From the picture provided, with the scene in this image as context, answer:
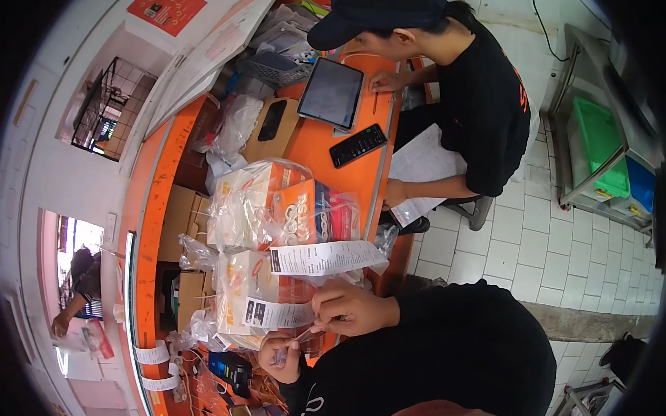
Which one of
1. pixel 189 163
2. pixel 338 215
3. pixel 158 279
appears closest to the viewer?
pixel 338 215

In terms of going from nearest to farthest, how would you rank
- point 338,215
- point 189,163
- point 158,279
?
point 338,215
point 158,279
point 189,163

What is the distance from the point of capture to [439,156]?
1.916 feet

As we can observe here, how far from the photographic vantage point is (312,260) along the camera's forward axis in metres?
0.37

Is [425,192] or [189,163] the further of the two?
[189,163]

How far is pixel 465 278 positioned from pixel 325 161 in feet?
3.17

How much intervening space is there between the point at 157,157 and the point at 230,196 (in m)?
0.22

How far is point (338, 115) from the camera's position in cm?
59.7

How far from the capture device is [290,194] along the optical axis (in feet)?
1.45

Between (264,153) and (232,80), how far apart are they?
0.47 metres

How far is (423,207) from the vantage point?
63.3 centimetres

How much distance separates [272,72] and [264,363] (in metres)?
0.93

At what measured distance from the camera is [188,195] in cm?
59.4

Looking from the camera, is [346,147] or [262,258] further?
[346,147]

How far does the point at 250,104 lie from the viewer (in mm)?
671

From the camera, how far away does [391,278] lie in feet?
3.54

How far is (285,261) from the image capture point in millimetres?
391

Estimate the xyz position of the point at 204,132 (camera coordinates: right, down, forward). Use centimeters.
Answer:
(-58.6, -35.5, 85.0)

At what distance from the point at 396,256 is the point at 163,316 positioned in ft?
3.53

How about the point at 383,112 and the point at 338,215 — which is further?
the point at 383,112

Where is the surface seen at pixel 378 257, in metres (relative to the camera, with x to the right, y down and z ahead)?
(0.097, 0.105, 0.459)

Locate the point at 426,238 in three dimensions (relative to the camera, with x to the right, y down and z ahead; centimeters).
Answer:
(53.3, 16.9, 117.0)

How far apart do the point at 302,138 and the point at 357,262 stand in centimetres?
49.1
